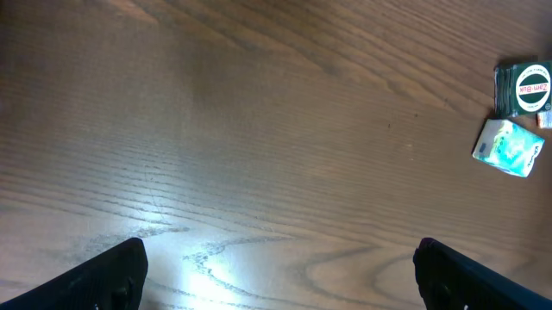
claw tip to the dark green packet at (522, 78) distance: 0.41 m
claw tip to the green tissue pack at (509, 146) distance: 0.39 m
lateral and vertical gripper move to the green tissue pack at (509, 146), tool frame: right by 0.29 m; down by 0.07 m
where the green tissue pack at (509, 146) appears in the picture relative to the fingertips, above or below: above
